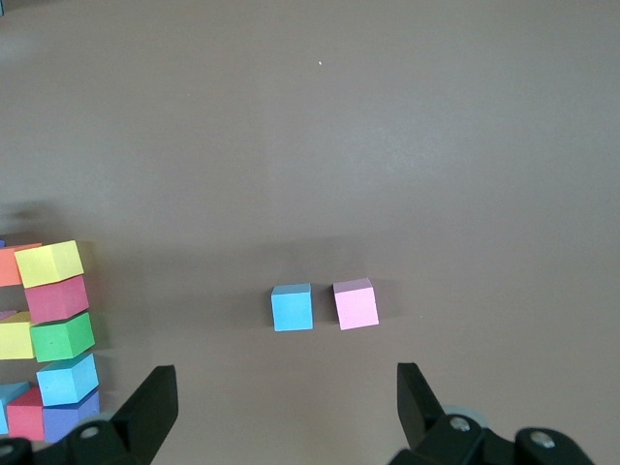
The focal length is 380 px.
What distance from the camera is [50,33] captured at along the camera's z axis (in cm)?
60.8

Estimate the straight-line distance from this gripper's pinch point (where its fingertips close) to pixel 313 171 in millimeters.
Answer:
483

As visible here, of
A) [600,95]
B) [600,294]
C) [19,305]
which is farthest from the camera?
[19,305]

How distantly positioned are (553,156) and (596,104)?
0.329ft

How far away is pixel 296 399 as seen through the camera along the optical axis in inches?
26.34

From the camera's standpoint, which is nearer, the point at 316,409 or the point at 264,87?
the point at 264,87

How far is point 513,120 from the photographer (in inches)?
23.42

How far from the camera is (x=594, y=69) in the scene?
1.902 feet

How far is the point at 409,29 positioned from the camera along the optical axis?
58.3 cm

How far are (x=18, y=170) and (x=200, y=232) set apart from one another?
0.330 metres

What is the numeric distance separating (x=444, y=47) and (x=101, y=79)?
0.558 metres

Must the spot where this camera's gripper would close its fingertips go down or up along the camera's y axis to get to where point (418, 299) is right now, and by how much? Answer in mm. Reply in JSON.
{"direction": "down", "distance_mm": 52}

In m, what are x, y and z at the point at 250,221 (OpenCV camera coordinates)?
(-0.104, -0.021, 0.633)

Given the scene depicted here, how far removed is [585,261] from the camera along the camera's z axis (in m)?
0.617

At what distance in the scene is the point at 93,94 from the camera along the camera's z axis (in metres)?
0.616

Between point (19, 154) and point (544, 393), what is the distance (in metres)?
0.996

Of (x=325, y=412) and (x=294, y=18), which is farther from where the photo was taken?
(x=325, y=412)

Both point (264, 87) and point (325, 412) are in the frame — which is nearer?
point (264, 87)

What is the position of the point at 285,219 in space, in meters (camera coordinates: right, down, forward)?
(-0.045, -0.024, 0.630)

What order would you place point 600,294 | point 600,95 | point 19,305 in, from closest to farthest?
point 600,95 < point 600,294 < point 19,305

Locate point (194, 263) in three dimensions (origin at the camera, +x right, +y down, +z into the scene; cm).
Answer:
(-20.4, 5.2, 64.6)

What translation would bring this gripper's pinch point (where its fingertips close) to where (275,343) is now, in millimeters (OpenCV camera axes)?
(-54, 132, 493)

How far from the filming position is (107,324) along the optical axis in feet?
2.184

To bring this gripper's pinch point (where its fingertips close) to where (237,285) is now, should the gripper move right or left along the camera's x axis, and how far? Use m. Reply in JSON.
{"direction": "left", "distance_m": 0.118}

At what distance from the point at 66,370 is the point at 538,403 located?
80.4 cm

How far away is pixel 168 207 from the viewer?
635mm

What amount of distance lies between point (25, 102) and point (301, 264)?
53.8 centimetres
